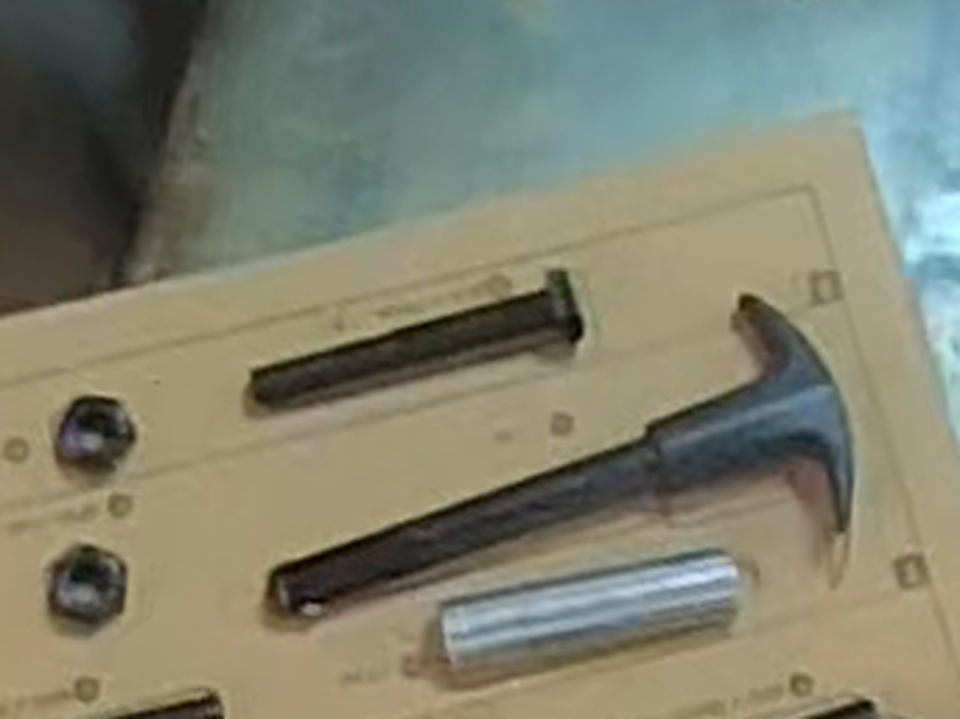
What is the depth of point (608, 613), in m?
0.485
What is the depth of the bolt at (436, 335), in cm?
50.8
